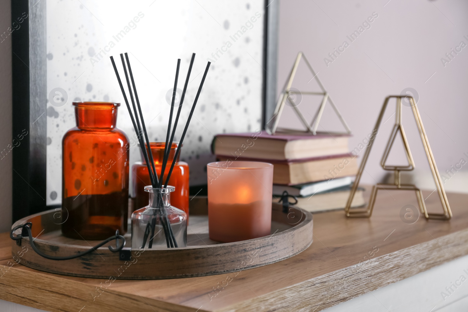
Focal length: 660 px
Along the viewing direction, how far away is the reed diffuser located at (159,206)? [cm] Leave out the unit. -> 79.0
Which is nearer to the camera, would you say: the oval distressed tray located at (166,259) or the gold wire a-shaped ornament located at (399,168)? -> oval distressed tray
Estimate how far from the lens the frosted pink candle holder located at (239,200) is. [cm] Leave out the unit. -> 85.2
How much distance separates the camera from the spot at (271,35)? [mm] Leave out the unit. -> 1321
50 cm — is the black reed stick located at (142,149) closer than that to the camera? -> No
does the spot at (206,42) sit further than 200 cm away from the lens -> No
